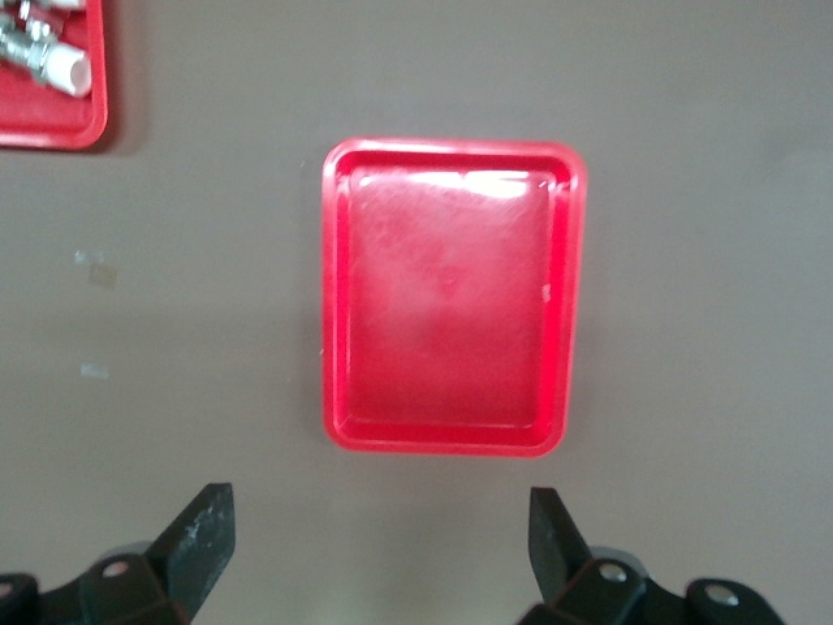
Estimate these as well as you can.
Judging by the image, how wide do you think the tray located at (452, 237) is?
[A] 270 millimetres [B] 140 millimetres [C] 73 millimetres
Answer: [A]
